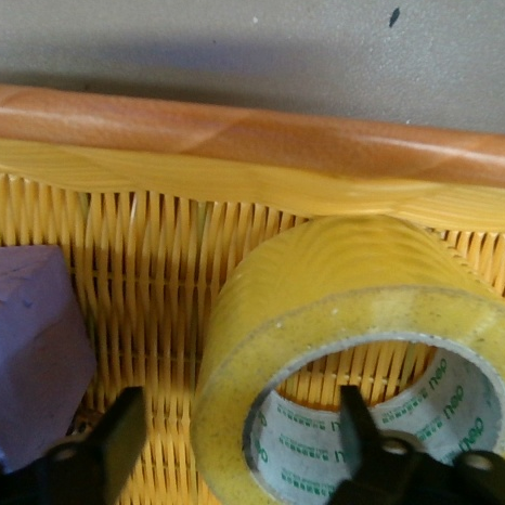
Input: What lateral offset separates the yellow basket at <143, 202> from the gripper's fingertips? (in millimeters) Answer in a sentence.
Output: In the left-right direction, the yellow basket at <143, 202> is displaced from the claw by 34 mm left.
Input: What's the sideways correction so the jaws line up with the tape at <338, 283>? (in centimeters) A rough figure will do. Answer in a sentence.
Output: To be in line with the tape at <338, 283>, the fingertips should slide 3 cm right.
